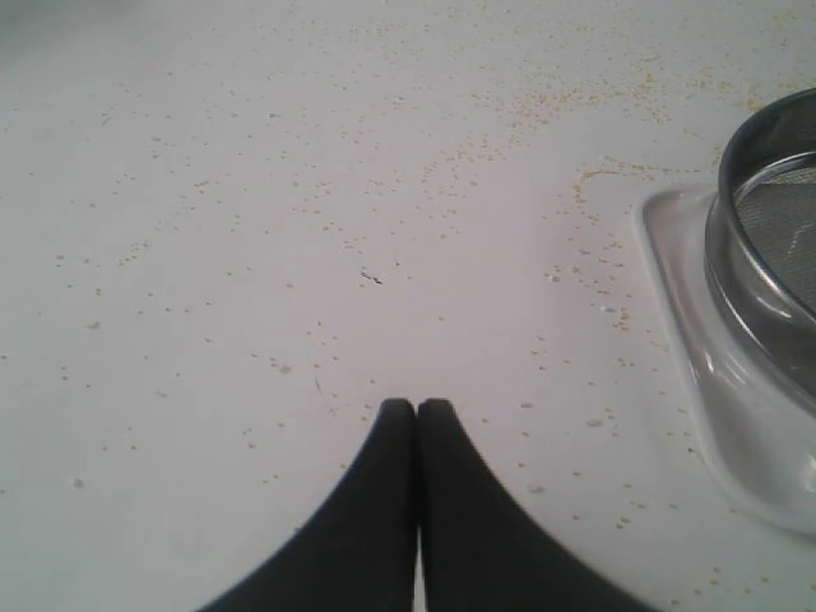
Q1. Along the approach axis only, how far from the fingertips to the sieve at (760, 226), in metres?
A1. 0.216 metres

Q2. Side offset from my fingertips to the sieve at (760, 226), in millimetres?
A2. 182 millimetres to the right

